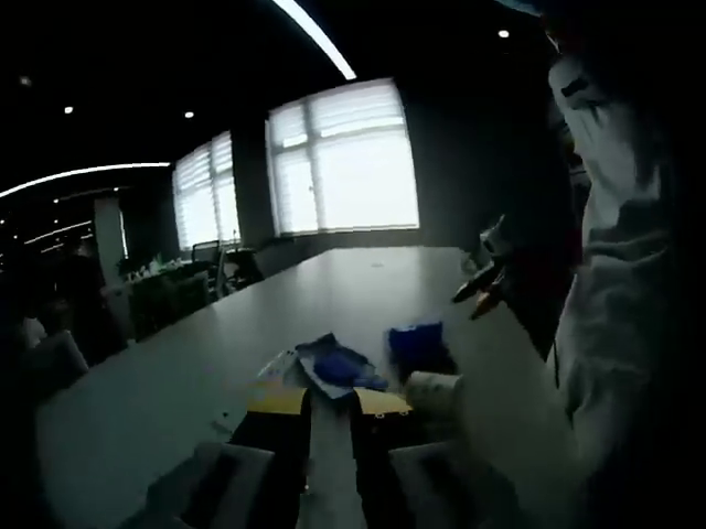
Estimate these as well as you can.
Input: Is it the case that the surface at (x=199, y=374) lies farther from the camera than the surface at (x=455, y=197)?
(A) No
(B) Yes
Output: (A)
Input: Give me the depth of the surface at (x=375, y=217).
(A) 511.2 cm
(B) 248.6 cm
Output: (B)
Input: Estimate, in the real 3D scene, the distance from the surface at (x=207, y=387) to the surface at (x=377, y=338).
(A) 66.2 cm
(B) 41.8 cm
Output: (B)
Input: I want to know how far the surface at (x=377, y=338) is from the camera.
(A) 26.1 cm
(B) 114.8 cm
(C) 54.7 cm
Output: (C)
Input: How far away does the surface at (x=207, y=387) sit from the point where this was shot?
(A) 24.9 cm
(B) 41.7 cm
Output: (B)
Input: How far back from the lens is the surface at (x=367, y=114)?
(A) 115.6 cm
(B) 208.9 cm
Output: (B)
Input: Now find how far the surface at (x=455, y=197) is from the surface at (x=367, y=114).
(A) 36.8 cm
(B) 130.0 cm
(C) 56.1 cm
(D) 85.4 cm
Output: (B)
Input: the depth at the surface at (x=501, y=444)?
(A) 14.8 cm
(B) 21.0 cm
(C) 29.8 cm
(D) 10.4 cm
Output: (B)
